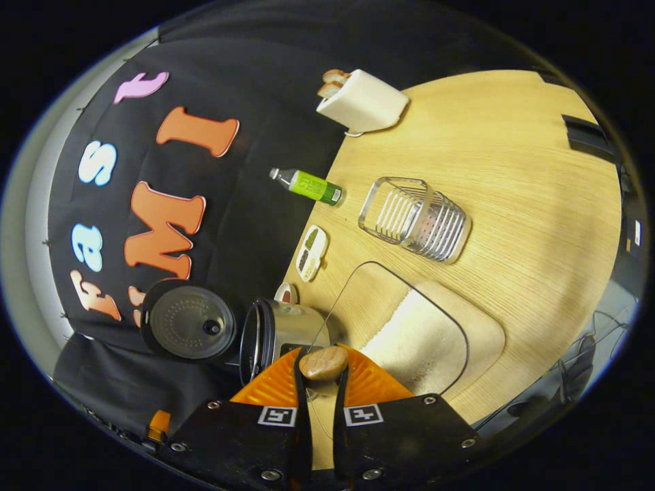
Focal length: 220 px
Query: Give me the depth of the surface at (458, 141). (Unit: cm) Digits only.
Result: 25.7
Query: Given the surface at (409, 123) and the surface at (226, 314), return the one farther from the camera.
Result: surface at (226, 314)
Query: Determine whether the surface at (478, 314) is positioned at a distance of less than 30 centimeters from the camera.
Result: Yes
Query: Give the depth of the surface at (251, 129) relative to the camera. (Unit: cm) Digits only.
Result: 63.7
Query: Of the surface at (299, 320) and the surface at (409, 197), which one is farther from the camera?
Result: surface at (299, 320)
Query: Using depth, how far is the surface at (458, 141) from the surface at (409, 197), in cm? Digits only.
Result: 14.6
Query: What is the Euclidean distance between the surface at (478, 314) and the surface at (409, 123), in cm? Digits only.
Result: 43.8
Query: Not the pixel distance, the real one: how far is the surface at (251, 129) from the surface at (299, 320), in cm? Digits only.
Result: 71.4
